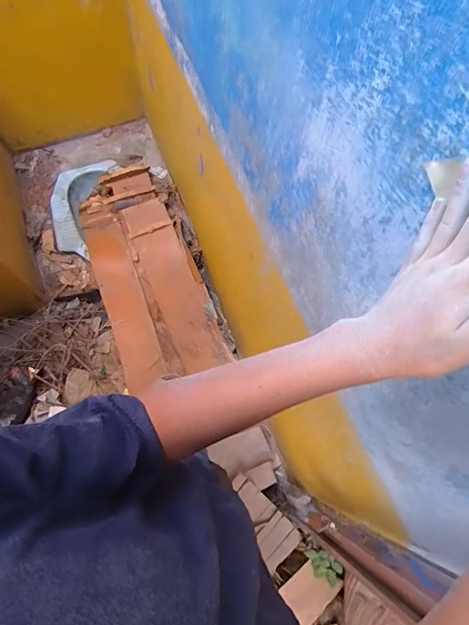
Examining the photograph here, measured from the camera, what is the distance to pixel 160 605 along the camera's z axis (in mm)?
220

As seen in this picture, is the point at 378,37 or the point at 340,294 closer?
the point at 378,37

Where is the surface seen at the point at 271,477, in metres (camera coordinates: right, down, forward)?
(0.116, 0.523, 1.339)

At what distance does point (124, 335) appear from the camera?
4.861 ft

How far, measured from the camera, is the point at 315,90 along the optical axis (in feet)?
1.36

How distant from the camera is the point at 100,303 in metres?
1.51

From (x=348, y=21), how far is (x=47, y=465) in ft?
1.41

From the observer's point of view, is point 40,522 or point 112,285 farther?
point 112,285

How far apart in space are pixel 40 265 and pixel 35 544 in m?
1.43

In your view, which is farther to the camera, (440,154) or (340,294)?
(340,294)

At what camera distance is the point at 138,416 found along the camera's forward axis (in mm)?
350

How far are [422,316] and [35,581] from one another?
0.896ft

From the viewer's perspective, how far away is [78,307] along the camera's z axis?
149.0 cm

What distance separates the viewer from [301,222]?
58.0 cm

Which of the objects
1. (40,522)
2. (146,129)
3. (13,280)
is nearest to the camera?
(40,522)

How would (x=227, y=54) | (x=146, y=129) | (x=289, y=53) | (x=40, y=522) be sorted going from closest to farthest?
(x=40, y=522) < (x=289, y=53) < (x=227, y=54) < (x=146, y=129)

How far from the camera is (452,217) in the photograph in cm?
29.1

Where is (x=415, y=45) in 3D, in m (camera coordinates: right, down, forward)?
(0.136, -0.202, 0.281)

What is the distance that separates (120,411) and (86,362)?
3.839 feet

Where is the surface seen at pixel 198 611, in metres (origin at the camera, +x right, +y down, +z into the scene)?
(-0.021, 0.163, 0.235)

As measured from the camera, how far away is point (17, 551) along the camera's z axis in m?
0.20

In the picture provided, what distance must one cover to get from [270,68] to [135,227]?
1.09m

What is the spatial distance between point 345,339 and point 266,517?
116.7cm
